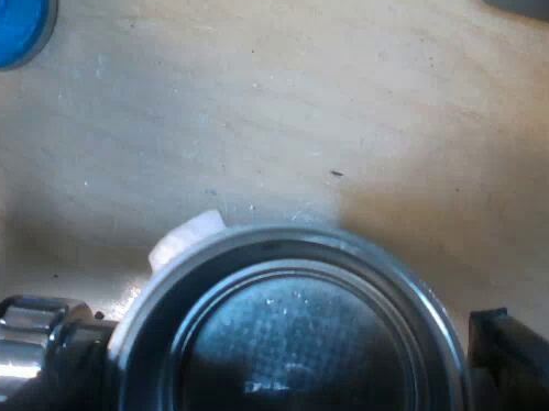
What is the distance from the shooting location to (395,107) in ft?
0.769

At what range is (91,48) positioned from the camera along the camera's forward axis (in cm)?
25.7

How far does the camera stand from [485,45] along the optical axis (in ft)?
0.750

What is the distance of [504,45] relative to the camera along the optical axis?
0.227m

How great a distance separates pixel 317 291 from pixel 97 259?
0.516ft

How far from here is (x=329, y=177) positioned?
0.238 m

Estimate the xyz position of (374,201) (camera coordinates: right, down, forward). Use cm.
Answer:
(3.5, -0.1, 23.5)

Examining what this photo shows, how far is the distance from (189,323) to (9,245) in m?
0.174

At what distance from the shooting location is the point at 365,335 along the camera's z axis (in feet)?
0.378

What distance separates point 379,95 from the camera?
0.235 metres

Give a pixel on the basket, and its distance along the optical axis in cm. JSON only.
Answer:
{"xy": [358, 250], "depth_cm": 11.1}

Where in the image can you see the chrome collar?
[22,343]

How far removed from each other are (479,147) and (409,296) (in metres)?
0.133

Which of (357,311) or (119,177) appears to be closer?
(357,311)

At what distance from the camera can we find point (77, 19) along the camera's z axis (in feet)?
0.847

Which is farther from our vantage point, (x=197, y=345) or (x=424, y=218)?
(x=424, y=218)

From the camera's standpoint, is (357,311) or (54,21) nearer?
(357,311)

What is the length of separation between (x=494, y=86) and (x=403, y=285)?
14.0cm

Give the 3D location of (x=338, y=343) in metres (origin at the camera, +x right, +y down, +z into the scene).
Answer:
(0.011, 0.024, 0.116)
